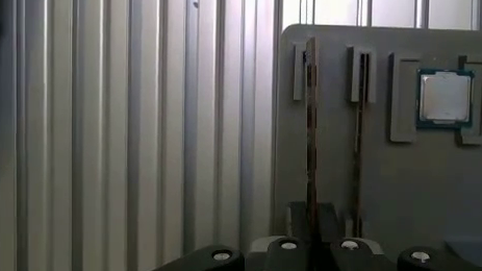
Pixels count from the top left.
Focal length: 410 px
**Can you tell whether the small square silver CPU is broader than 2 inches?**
no

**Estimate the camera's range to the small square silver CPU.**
10.4 inches

